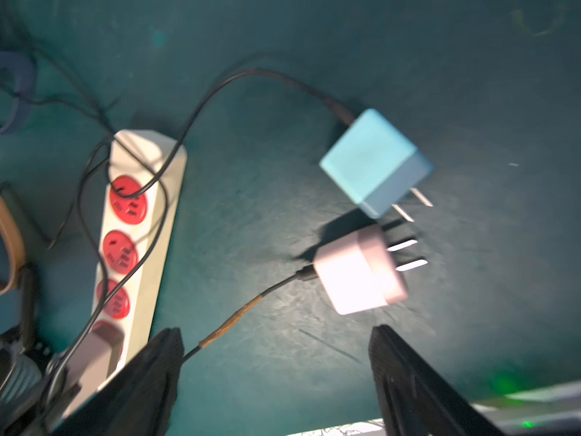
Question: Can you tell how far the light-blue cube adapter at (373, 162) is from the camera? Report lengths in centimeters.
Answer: Approximately 14.0 centimeters.

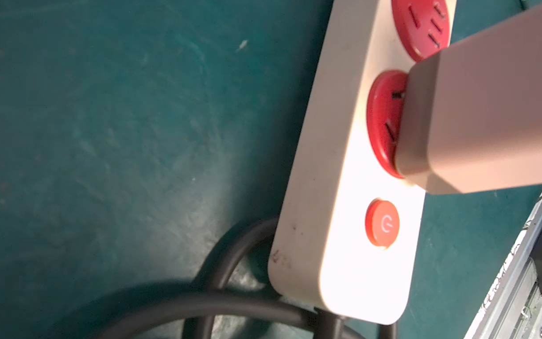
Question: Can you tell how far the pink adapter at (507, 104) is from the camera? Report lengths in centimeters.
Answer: Approximately 7.2 centimeters.

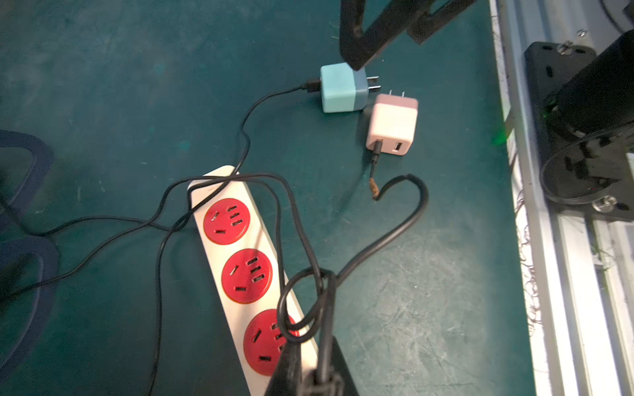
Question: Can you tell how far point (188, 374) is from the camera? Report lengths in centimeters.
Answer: Approximately 16.6 centimeters.

